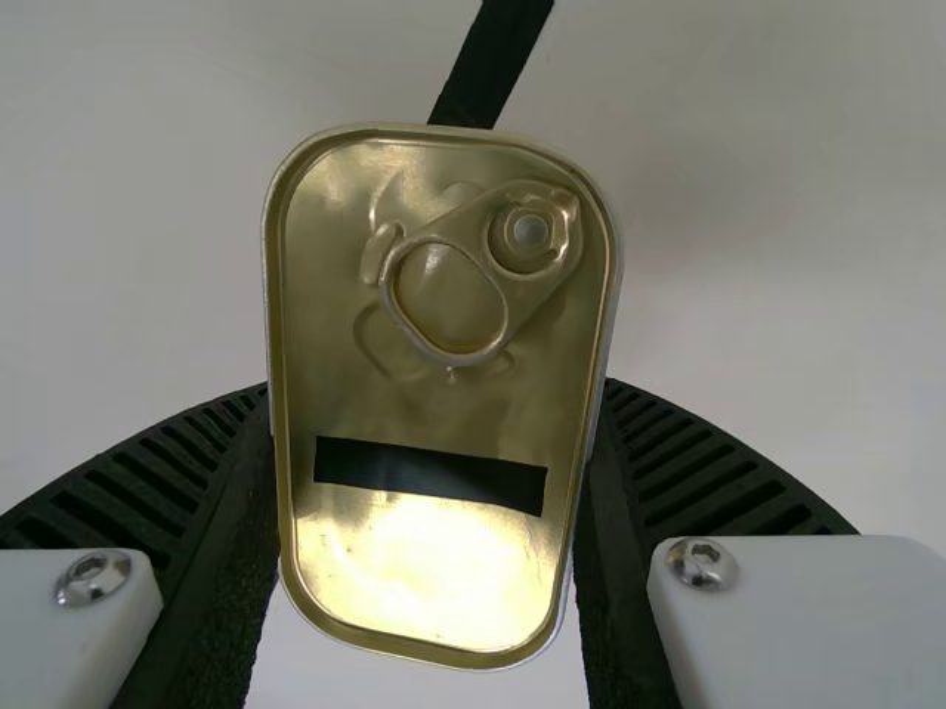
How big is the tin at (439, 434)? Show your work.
Actual span ≈ 9.0 cm
Endpoints: (439, 129), (439, 663)
Span in pixels = 663 - 129 = 534 px
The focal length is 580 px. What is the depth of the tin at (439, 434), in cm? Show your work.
Depth = focal length · actual span / span in pixels = 580 · 9.0 / 534 = 9.8 cm
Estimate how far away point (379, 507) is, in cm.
9.8
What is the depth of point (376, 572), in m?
0.10
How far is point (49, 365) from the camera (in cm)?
21.7
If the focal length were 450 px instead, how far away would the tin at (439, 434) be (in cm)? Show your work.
Depth = focal length · actual span / span in pixels = 450 · 9.0 / 534 = 7.6 cm
